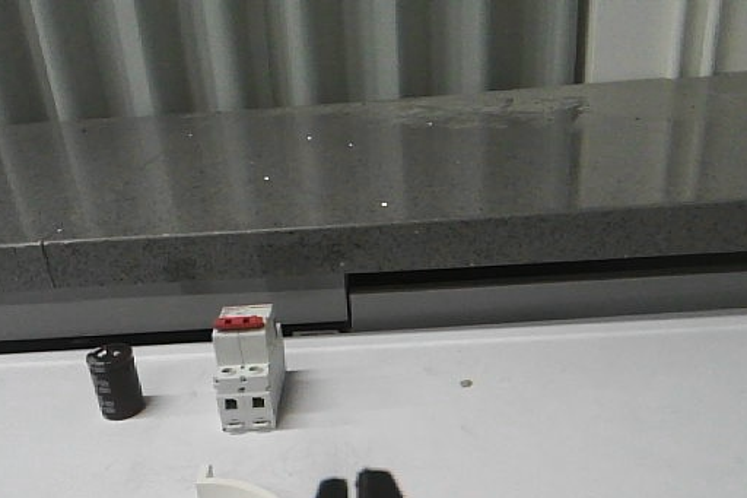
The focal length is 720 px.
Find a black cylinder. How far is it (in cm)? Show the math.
Position in the image: (115, 381)
Opposite edges: (106, 345), (125, 419)
Size in pixels = √((125 − 106)² + (419 − 345)²) = 76 px
Actual size ≈ 5.3 cm
Distance from the camera = focal length × actual size ÷ size in pixels = 720 × 5.3 ÷ 76 = 50.2 cm
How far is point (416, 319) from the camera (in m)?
0.597
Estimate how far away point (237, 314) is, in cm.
47.7
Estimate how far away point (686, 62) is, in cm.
104.9
